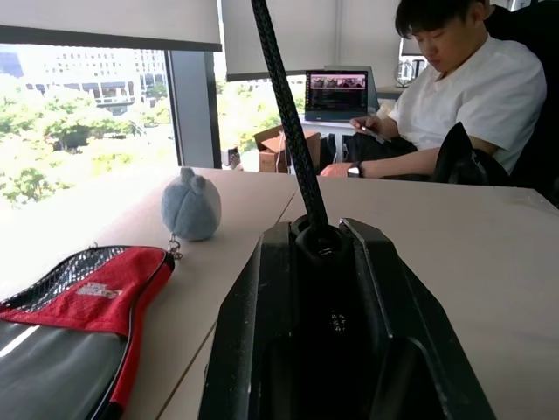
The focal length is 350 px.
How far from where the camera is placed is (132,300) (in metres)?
0.27

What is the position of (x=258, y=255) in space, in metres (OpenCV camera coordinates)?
(-0.005, 0.010, 0.076)

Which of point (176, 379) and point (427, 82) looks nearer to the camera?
point (176, 379)

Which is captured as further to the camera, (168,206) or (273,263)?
(168,206)

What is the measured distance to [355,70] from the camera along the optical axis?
1.17m

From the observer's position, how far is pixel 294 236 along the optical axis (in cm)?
8.3

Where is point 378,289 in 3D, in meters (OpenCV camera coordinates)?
(0.018, 0.014, 0.063)

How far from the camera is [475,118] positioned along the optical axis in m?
0.82

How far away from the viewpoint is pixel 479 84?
82.6 cm

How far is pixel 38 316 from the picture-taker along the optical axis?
0.25 m

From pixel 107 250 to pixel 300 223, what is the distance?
0.984 ft

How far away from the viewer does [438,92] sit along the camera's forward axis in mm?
906

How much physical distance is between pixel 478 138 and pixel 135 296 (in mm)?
831

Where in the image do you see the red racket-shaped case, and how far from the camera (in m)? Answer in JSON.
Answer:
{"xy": [97, 290], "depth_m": 0.277}

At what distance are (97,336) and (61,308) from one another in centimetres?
4.5

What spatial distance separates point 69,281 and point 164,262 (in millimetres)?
79

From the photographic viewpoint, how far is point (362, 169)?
854mm

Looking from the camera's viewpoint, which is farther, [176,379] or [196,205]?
[196,205]
